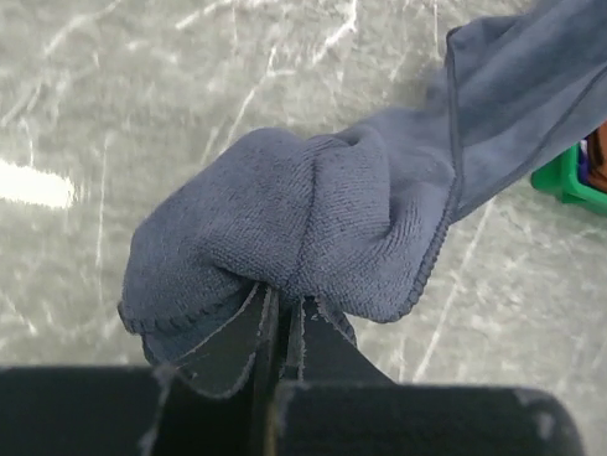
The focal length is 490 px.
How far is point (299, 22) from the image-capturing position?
447 mm

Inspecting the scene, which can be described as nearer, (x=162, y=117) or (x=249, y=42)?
(x=162, y=117)

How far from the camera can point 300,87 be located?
44.2cm

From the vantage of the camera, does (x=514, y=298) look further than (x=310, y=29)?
Yes

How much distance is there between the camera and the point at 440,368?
0.498 metres

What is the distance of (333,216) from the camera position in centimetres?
12.9

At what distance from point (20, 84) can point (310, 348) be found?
0.337 m

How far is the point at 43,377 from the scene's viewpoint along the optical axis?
34mm

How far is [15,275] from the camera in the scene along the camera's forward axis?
0.325 meters

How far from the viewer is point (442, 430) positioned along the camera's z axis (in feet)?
0.102

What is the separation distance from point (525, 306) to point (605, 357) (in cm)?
18.0

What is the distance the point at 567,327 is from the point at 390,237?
1.907ft

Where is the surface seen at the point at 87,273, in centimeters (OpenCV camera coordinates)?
(-15.4, 3.2, 34.7)

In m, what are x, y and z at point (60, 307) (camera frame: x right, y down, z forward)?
(-0.169, 0.055, 0.337)

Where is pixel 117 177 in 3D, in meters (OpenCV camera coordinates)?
(-0.138, -0.037, 0.361)

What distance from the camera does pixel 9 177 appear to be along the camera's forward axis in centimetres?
32.8

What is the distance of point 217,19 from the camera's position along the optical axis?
408 mm

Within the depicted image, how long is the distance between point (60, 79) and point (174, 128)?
0.280 ft

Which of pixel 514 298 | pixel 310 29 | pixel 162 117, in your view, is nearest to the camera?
pixel 162 117

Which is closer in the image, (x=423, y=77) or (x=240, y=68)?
(x=240, y=68)

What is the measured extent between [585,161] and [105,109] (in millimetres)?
506

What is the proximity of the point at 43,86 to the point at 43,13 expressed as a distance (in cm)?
5.3

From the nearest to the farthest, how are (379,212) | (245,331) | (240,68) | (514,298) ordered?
1. (245,331)
2. (379,212)
3. (240,68)
4. (514,298)
